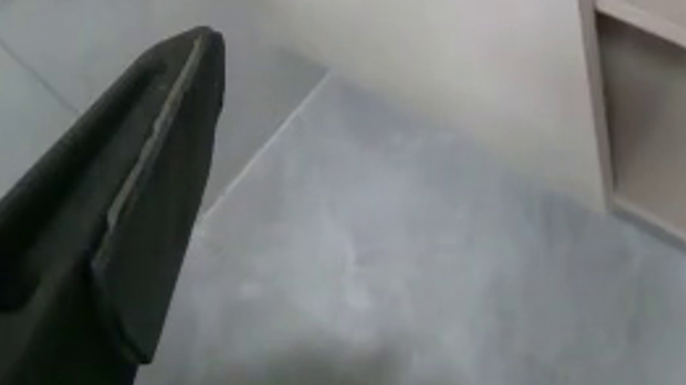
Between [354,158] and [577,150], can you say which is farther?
[354,158]

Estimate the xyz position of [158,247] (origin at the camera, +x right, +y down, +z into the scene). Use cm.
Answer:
(-2.1, 0.6, 10.8)

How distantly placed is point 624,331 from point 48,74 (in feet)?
1.95

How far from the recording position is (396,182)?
100.1 centimetres

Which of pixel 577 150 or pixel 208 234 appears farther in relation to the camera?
pixel 208 234

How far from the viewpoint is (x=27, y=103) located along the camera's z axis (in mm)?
821

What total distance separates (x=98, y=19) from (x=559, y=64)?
1.455 ft

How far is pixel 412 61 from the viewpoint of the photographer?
784 millimetres

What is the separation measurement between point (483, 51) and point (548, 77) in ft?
0.20

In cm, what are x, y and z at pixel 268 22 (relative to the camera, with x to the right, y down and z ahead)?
(-8.1, -19.0, 96.7)

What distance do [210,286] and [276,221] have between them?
10.1 cm

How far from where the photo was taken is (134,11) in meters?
0.84

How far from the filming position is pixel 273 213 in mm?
1042

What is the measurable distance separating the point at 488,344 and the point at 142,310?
2.682 ft

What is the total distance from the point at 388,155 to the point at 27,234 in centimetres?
92.5

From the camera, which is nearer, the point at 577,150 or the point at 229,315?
the point at 577,150

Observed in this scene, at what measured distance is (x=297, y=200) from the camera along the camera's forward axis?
103.8cm

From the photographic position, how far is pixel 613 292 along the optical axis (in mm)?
862

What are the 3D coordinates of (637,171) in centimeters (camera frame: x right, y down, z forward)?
(27.3, -1.7, 77.4)

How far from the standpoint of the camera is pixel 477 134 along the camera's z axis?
840mm

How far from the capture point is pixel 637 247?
0.87 metres
